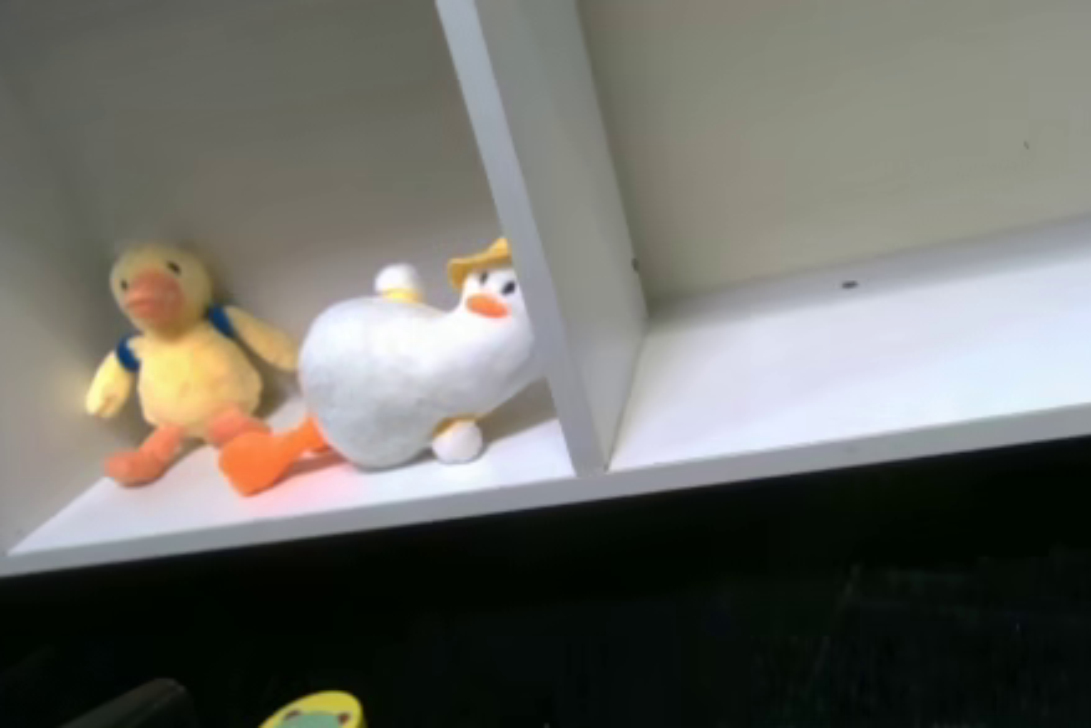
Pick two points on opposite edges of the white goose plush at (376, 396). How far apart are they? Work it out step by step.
Physical size ≈ 7.5 cm
Edges: (353, 301), (393, 465)
Apparent size = √((393 − 353)² + (465 − 301)²) = 169 px
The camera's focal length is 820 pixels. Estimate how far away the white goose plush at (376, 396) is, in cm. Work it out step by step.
Distance from the camera = focal length × physical size ÷ apparent size = 820 × 7.5 ÷ 169 = 36.4 cm
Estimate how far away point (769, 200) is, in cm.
44.9
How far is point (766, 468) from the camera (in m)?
0.305
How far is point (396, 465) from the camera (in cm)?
37.4
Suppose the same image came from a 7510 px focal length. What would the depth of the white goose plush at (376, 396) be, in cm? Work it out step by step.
Distance from the camera = focal length × physical size ÷ apparent size = 7510 × 7.5 ÷ 169 = 333.3 cm
